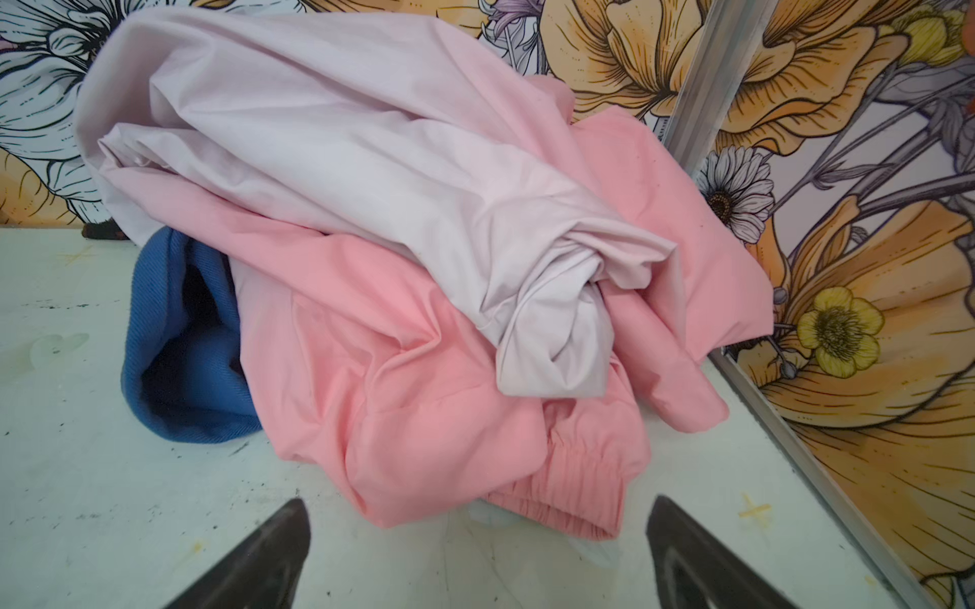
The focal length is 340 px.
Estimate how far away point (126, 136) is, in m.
0.196
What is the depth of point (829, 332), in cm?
27.6
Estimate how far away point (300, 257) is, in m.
0.168
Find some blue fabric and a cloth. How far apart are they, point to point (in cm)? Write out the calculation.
Blue fabric: at (184, 383), depth ~ 20.2 cm
Cloth: at (394, 146), depth ~ 17.3 cm
Offset across the image ~ 17.6 cm
Depth offset = 20.2 - 17.3 = 2.9 cm
Straight-line distance = sqrt(offset across the image**2 + depth offset**2) = sqrt(17.6**2 + 2.9**2) = 17.8 cm
